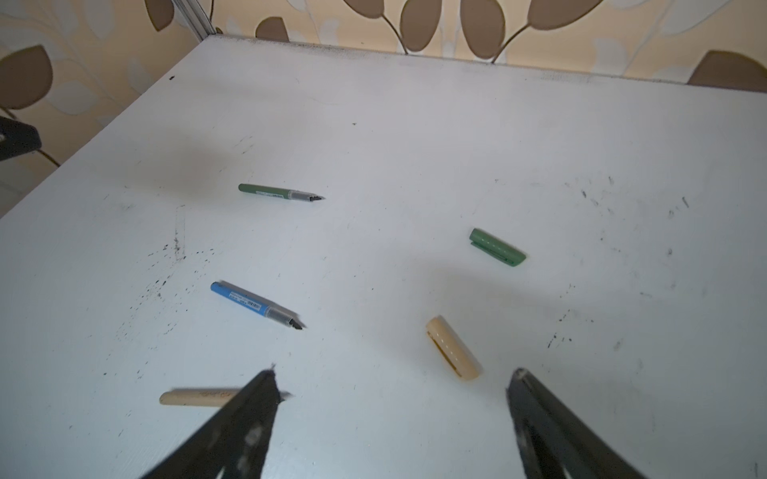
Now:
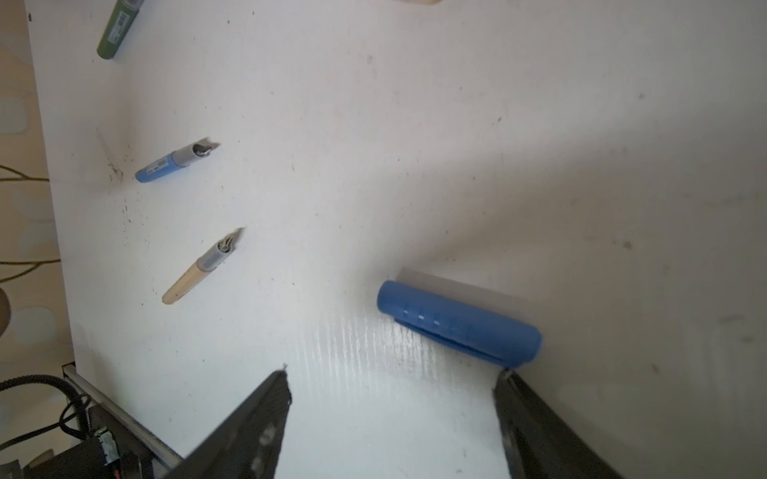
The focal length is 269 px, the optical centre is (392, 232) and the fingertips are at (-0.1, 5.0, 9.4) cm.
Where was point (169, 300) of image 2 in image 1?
[164, 404]
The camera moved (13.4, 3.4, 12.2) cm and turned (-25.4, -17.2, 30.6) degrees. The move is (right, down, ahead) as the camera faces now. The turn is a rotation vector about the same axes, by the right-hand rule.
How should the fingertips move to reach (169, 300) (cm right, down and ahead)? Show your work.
In image 1: (164, 404)
Lens distortion: small
Corrected for the turn = (164, 404) rotated by (25.4, 17.2, -30.6) degrees = (356, 303)
Parallax in x = 356 − 169 = 187 px
Pixels from centre = 356 − 392 = -36 px
Depth = (focal length × move right − pixels from centre × move ahead) / parallax = (269 × 13.4 − (-36) × 12.2) / 187 = (3604.6 − (-439.2)) / 187 = 4043.8 / 187 = 21.6 cm
Right of the camera ≈ -18.1 cm
Down from the camera ≈ 5.1 cm
Offset = (right, down, depth) − fingertips = (-18.1, 5.1, 21.6) − (-0.1, 5.0, 9.4) = (-18.0, 0.1, 12.2) cm
If I closed now, would that point be between the fingertips? no
